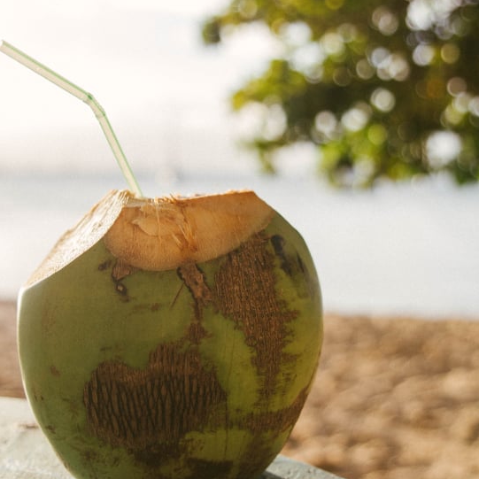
| the bent straw @ <82, 97> observed depth | 23 inches |
| pixel <120, 322> depth from viewpoint | 21 inches |
| depth at pixel <255, 252> | 22 inches |
| direct distance pixel <255, 252>–the bent straw @ <82, 97> | 5 inches |
| pixel <261, 251> z-depth | 22 inches |
| pixel <62, 354> distance from lens | 21 inches |
| pixel <62, 354> / pixel <261, 251> distance | 5 inches |
